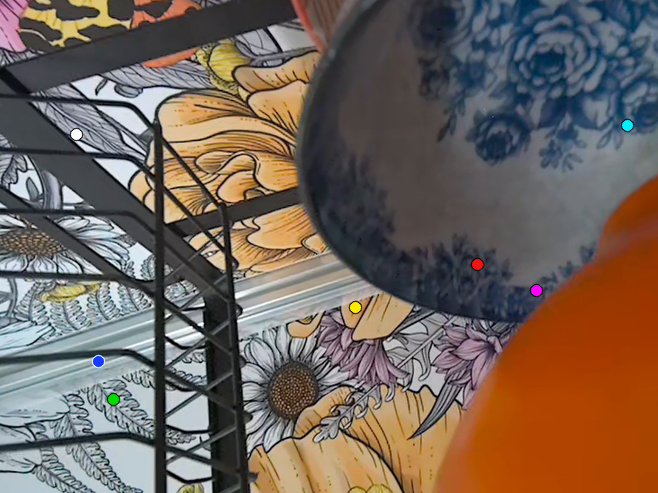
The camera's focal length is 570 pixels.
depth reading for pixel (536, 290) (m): 0.151
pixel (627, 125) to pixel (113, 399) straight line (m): 0.630
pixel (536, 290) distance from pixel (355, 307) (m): 0.464
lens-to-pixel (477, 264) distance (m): 0.146
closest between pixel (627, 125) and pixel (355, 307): pixel (627, 125)
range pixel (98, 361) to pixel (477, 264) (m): 0.596
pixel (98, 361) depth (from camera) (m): 0.666
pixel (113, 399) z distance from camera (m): 0.660
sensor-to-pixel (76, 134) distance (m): 0.411
